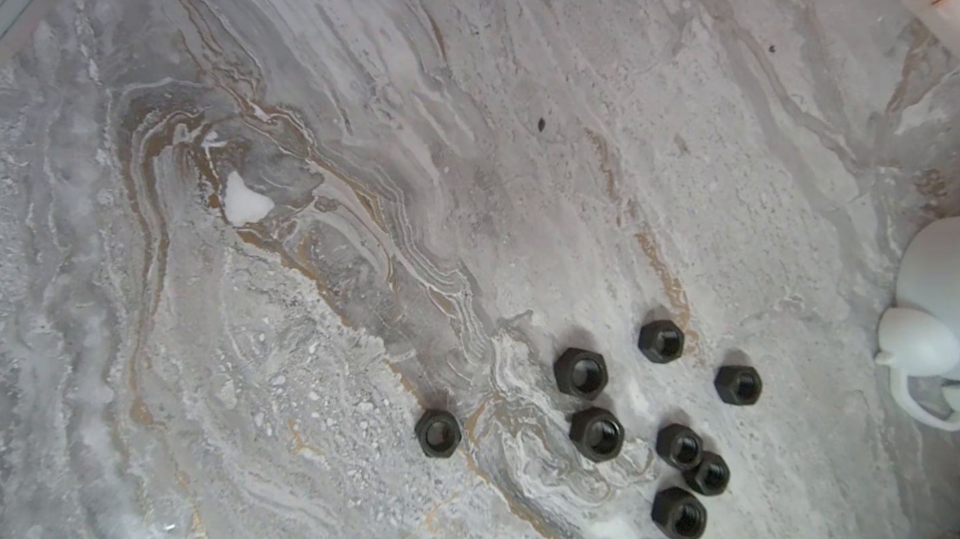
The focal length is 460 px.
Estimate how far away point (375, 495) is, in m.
0.197
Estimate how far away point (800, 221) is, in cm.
24.0
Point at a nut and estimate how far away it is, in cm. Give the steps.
Location: (598, 433)
Edge pixels: (581, 410), (613, 457)
Span in the image = √((613 − 581)² + (457 − 410)²) = 57 px
Real span ≈ 2.4 cm
Depth = focal length × real span ÷ span in the image = 460 × 2.4 ÷ 57 = 19.4 cm
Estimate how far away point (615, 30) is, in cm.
22.4
